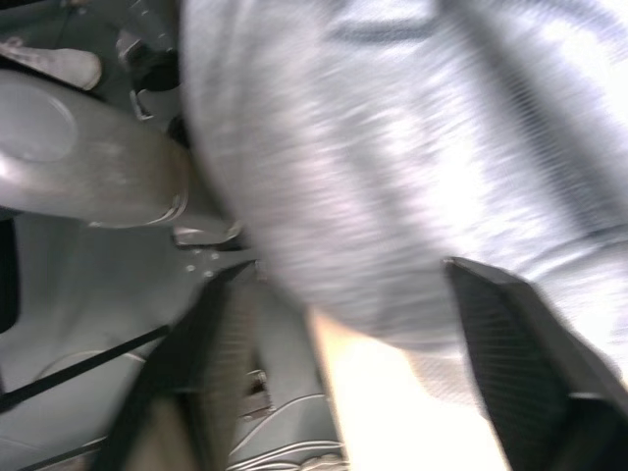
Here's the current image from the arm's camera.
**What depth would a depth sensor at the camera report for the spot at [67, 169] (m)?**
0.258

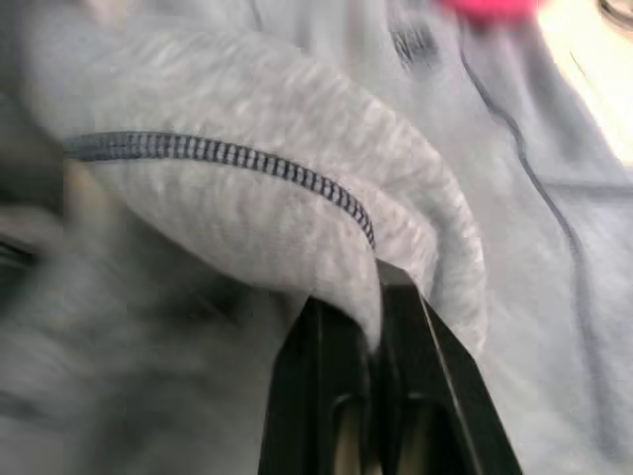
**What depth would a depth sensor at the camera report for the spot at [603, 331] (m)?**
0.181

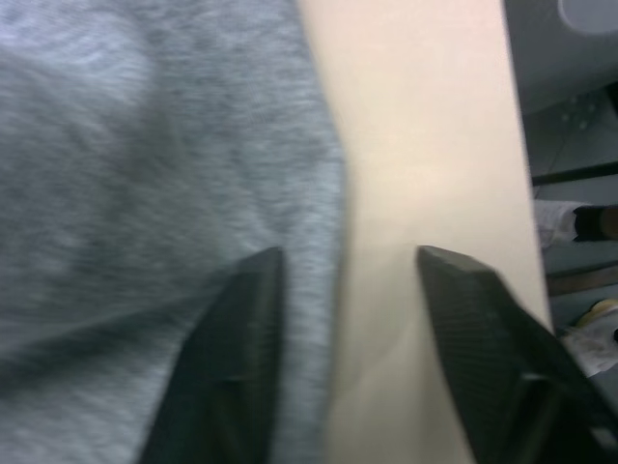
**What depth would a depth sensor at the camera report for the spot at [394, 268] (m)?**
0.106

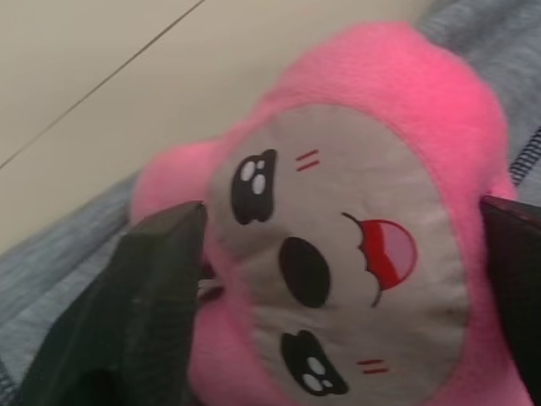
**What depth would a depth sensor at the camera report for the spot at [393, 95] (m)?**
0.093

